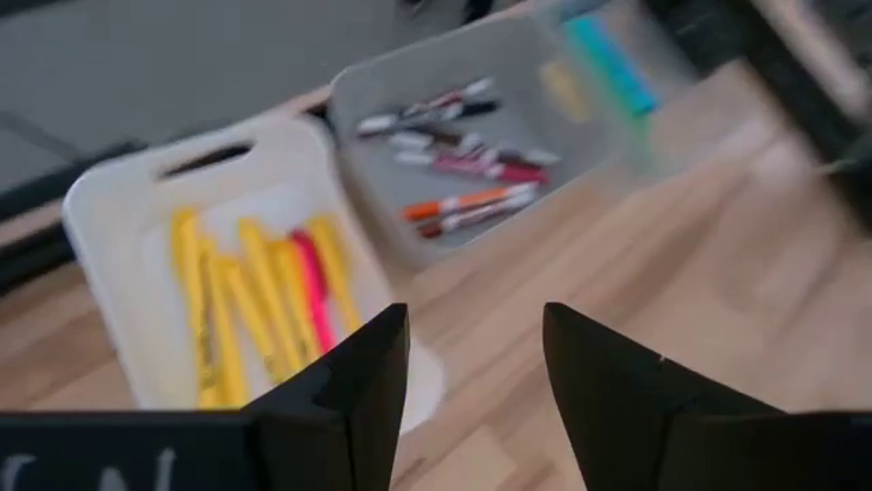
From the camera's perspective, is 'to the left of the yellow marker at (x=255, y=246)' a wrong description of where the orange marker at (x=425, y=210) is?
Yes.
Numbering the items starting from the image's left edge, which gets number 1, the yellow marker at (x=255, y=246) or the orange marker at (x=425, y=210)?
The yellow marker.
